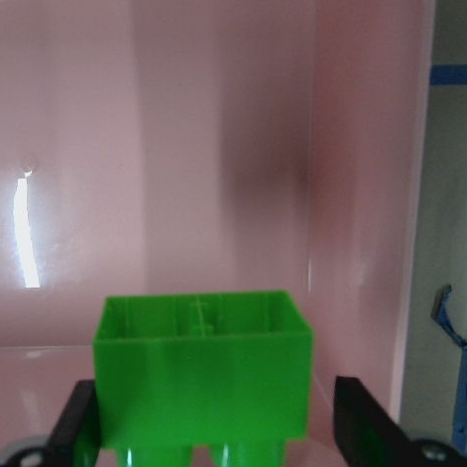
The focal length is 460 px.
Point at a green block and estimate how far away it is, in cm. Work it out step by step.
Position in the image: (197, 368)
Endpoints: (96, 379), (309, 379)
Apparent span = 309 - 96 = 213 px
Real span ≈ 6.4 cm
Depth = focal length × real span / apparent span = 460 × 6.4 / 213 = 13.8 cm
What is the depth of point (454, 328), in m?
0.277
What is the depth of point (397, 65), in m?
0.170
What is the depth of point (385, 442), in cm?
11.1
